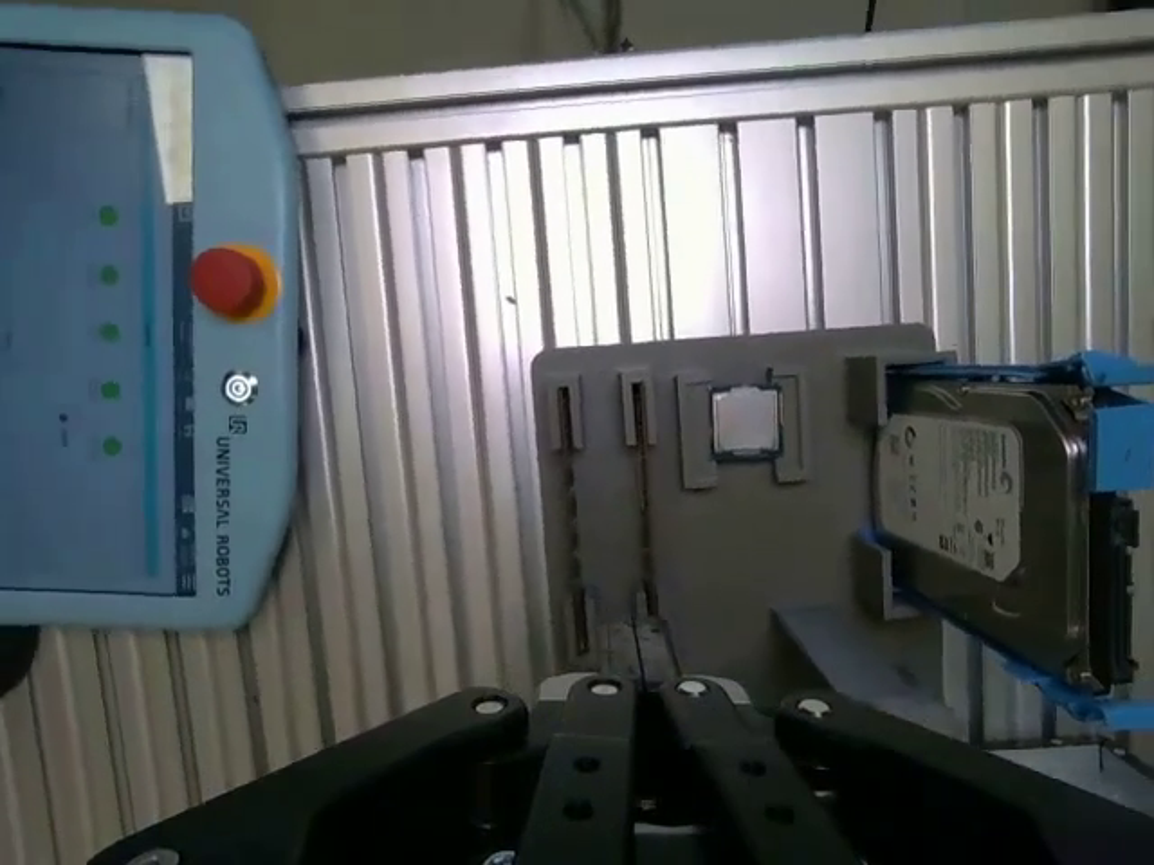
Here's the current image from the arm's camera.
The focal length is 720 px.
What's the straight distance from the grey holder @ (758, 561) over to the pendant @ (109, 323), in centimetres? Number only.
34.4

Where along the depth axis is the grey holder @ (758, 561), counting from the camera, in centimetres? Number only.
37.2

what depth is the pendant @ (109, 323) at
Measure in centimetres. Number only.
34.1

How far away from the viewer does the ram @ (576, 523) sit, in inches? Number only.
14.6

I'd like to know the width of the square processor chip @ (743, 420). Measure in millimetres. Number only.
33

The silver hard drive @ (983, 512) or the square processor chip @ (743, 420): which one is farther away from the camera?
square processor chip

